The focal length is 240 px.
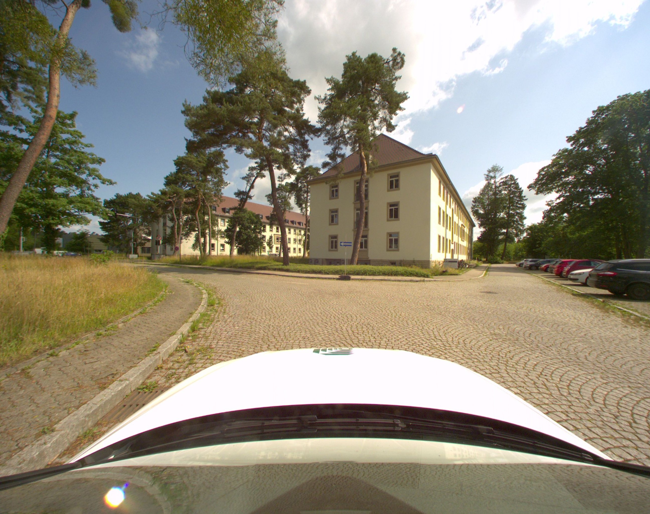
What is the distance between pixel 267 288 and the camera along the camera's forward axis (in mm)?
10878

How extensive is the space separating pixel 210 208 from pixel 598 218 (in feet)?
208

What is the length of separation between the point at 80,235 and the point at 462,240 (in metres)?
93.8

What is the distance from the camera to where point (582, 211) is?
1431 inches

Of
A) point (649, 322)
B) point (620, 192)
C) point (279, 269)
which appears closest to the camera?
point (649, 322)

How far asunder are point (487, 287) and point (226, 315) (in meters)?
12.4

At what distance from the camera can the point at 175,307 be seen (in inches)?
258

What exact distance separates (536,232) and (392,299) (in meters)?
86.2

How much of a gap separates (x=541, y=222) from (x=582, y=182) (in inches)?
1827

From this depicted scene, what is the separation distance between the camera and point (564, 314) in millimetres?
6443

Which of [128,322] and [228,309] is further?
[228,309]

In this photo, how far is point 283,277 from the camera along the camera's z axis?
15964mm

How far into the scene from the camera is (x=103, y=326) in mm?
4536

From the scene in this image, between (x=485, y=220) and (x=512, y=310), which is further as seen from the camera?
(x=485, y=220)

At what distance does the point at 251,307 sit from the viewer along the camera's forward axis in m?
7.08

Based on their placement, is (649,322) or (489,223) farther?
(489,223)

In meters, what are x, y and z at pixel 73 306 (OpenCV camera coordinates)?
(-4.85, 0.95, 4.61)

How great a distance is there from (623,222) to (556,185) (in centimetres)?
1249

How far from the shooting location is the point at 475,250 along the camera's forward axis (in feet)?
258

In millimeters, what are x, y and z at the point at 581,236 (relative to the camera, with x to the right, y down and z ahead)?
(45525, -3435, 43984)

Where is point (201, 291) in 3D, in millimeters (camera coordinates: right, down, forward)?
(-4944, 1361, 9384)

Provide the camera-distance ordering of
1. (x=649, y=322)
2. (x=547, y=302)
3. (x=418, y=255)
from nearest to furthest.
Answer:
(x=649, y=322) → (x=547, y=302) → (x=418, y=255)

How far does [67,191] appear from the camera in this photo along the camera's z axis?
20.6 metres
